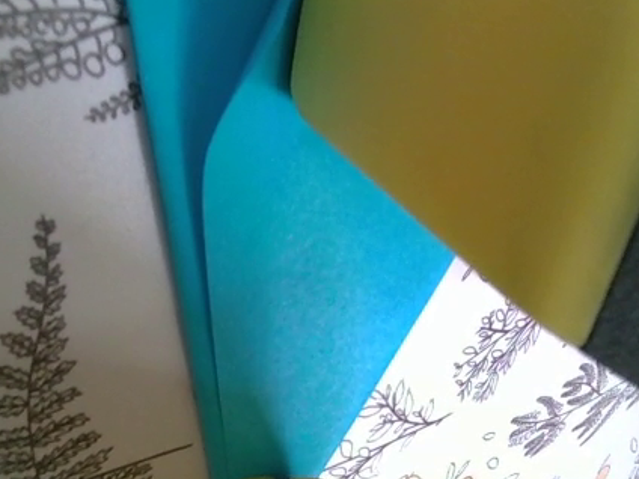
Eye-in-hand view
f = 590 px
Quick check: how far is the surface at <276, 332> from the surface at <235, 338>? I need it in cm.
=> Roughly 0.6 cm.
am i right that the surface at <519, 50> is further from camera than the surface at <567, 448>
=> no
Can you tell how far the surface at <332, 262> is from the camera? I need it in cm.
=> Roughly 8.0 cm.
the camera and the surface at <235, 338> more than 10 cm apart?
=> no
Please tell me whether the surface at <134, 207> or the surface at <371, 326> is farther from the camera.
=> The surface at <371, 326> is further.
